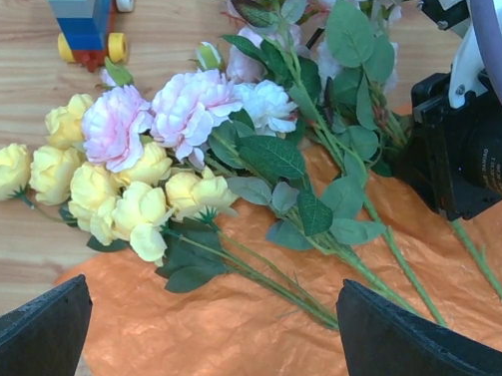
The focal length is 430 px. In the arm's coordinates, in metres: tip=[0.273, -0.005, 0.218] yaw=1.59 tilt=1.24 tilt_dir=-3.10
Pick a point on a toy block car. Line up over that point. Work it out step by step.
Toy block car: at (90, 43)
Going straight down, the gripper lands at: (223, 347)
Gap right in the picture ≈ -0.123 m
Gap up in the picture ≈ 0.264 m
Picture right, in the arm's axes = (cos(yaw), sin(yaw)) = (cos(1.59), sin(1.59)) = (-0.019, 1.000)
Picture up, in the arm's axes = (-sin(yaw), cos(yaw)) = (-1.000, -0.019)
Move = gap right × picture right + gap up × picture up = -0.123 × (-0.019, 1.000) + 0.264 × (-1.000, -0.019) = (-0.262, -0.128) m
Goal = tip + move = (0.273, -0.005) + (-0.262, -0.128) = (0.011, -0.133) m
Distance to move = √((-0.262)² + (-0.128)²) = 0.292 m
Lined up before moving (within 0.02 m)? 0.292 ≥ 0.02, so no
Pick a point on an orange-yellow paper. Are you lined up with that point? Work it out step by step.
Orange-yellow paper: at (220, 372)
Going straight down, the gripper lands at: (223, 347)
Gap right in the picture ≈ -0.003 m
Gap up in the picture ≈ -0.019 m
Picture right, in the arm's axes = (cos(yaw), sin(yaw)) = (cos(1.59), sin(1.59)) = (-0.019, 1.000)
Picture up, in the arm's axes = (-sin(yaw), cos(yaw)) = (-1.000, -0.019)
Move = gap right × picture right + gap up × picture up = -0.003 × (-0.019, 1.000) + (-0.019) × (-1.000, -0.019) = (0.019, -0.003) m
Goal = tip + move = (0.273, -0.005) + (0.019, -0.003) = (0.292, -0.008) m
Distance to move = √(0.019² + (-0.003)²) = 0.019 m
Lined up (within 0.02 m)? 0.019 < 0.02, so yes
